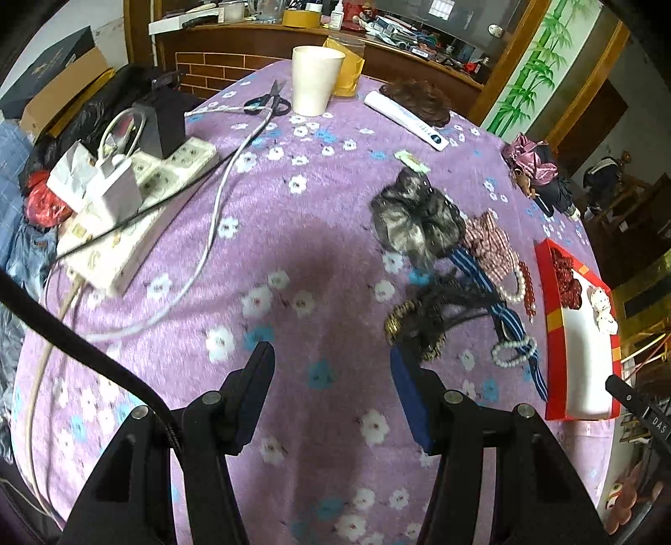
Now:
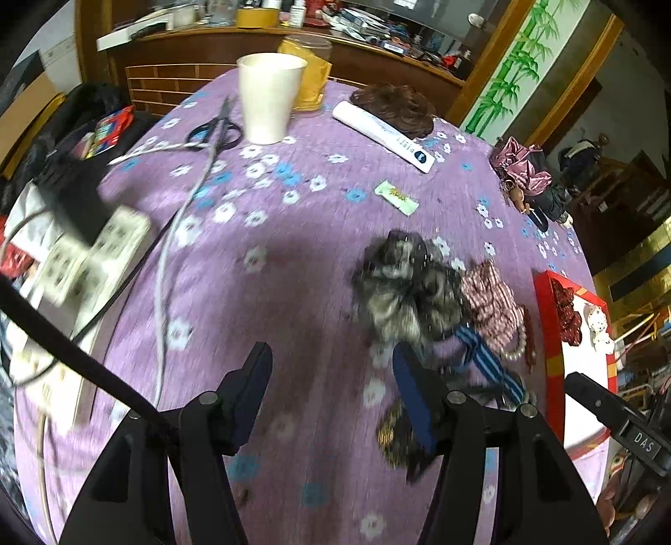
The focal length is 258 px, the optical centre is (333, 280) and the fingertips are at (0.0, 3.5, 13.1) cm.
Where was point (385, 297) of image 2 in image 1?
[397, 214]
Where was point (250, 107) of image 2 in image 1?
[298, 86]
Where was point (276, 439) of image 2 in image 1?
[297, 314]
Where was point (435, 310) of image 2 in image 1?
[436, 226]
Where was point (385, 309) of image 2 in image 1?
[396, 220]
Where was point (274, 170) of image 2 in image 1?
[315, 133]
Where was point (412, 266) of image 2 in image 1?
[418, 192]
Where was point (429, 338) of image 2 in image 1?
[433, 254]
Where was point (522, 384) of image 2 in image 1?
[522, 326]
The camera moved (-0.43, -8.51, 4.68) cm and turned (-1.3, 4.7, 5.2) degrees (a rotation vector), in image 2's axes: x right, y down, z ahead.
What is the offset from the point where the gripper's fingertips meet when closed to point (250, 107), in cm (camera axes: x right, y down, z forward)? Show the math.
Same point in image 1: (298, 86)
Lens distortion: too large to triangulate
Depth by eye ≈ 22.5 cm
Right of the camera ≈ -9.1 cm
Down from the camera ≈ -19.0 cm
Offset = (right, down, depth) - fingertips = (-9.1, -19.0, 22.5) - (0.0, 3.5, 13.1) = (-9.1, -22.5, 9.4) cm
Is that point where the fingertips would close? no
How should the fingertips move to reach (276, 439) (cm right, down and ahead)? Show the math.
Same point in image 1: (297, 314)
Lens distortion: too large to triangulate
Depth by eye ≈ 15.1 cm
Right of the camera ≈ -3.9 cm
Down from the camera ≈ 10.9 cm
Offset = (right, down, depth) - fingertips = (-3.9, 10.9, 15.1) - (0.0, 3.5, 13.1) = (-3.9, 7.4, 2.0) cm
Is that point where the fingertips would close? no
